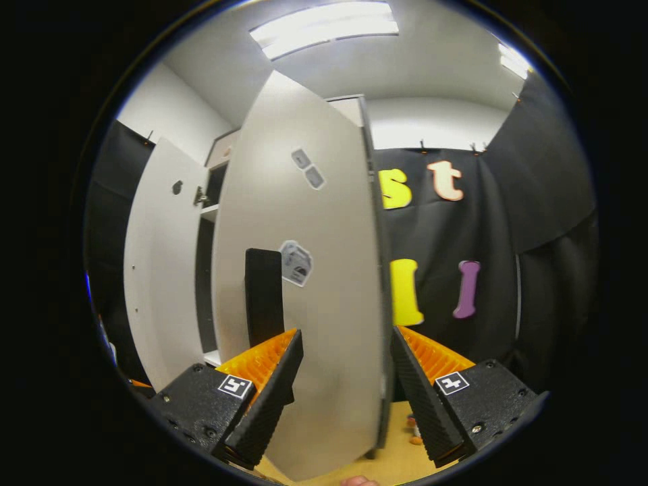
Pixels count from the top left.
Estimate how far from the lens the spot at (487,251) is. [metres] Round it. 0.72 metres from the camera.
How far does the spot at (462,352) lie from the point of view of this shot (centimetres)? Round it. Roughly 65 centimetres.
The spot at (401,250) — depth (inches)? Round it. The depth is 33 inches.
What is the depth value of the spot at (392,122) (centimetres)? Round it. It's roughly 103 centimetres from the lens.
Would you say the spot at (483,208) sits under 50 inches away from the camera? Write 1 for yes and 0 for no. 1
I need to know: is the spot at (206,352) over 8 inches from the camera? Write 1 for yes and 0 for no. 1
